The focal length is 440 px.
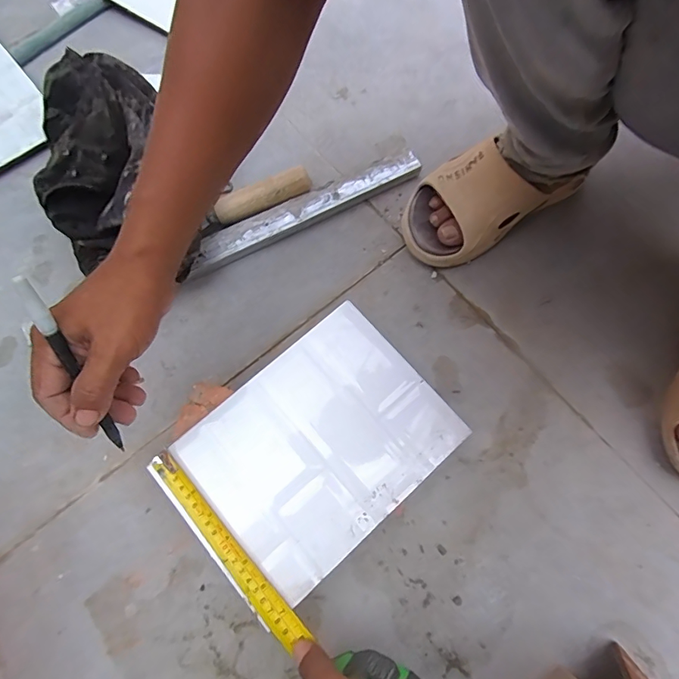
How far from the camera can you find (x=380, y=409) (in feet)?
1.401

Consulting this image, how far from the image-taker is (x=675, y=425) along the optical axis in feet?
1.470

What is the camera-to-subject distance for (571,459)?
0.466 metres

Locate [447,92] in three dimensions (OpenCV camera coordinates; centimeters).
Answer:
(15.2, -34.9, 61.7)

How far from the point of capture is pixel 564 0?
0.244 m

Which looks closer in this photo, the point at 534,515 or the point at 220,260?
the point at 534,515

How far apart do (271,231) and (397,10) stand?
0.407 meters

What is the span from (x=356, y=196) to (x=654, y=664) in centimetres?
56.8

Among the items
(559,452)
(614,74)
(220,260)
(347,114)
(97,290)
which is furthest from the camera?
(347,114)

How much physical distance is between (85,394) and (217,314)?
24.0 cm

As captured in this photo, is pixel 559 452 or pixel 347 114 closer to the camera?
pixel 559 452

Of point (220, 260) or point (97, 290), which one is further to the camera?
point (220, 260)

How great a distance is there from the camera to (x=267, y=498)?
0.398m

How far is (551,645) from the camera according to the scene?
416mm

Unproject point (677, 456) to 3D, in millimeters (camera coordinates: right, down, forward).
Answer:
(340, 118, 447)

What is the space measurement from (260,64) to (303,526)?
0.371 metres

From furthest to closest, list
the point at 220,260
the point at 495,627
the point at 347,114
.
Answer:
1. the point at 347,114
2. the point at 220,260
3. the point at 495,627

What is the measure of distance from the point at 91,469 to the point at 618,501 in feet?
1.801

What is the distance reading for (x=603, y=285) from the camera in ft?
1.753

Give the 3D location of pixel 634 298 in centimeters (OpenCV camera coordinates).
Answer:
(35.2, -4.9, 52.6)

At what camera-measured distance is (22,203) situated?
0.538 meters

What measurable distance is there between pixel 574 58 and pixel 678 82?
0.307 ft

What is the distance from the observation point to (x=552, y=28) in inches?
10.38
